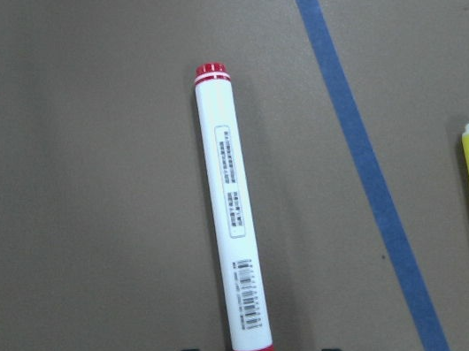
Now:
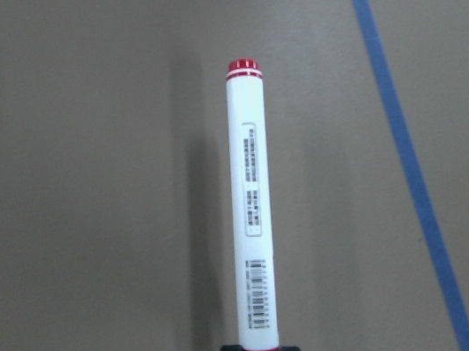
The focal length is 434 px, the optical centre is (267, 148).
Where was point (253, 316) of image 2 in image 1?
moved
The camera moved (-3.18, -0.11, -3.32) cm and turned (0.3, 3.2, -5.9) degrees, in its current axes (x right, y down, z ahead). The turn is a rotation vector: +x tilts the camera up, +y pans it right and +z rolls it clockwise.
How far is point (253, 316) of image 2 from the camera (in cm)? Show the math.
In image 1: it moved, so can't triangulate
Estimated depth: about 13.5 cm
